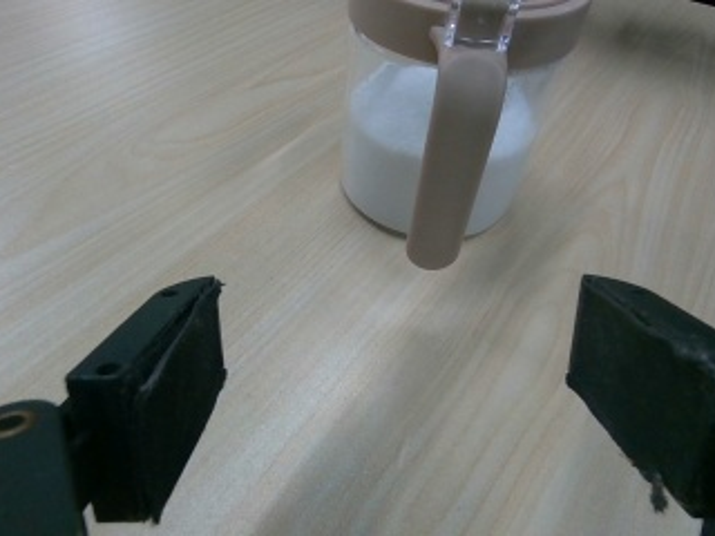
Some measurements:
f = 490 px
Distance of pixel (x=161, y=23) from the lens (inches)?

Roughly 12.9 in

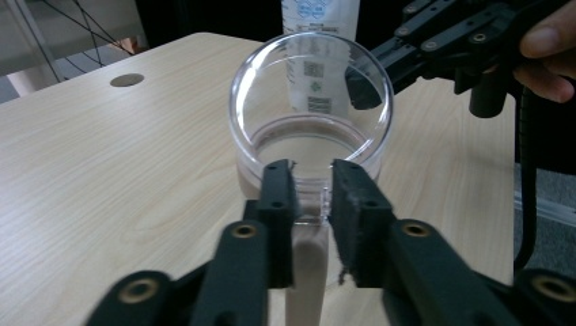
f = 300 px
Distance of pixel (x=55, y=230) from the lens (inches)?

Roughly 9.2 in

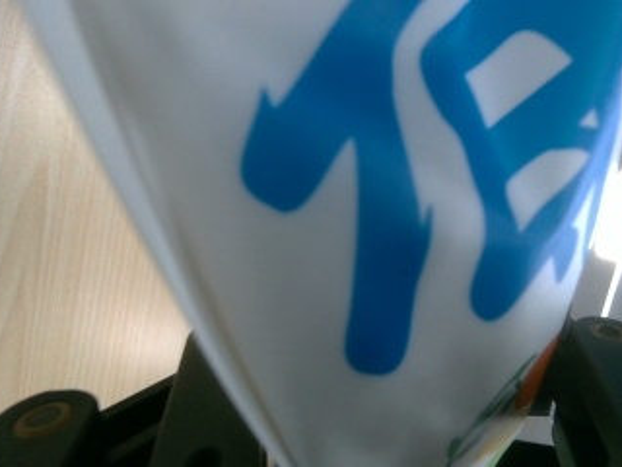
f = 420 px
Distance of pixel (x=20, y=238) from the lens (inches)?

Roughly 7.3 in

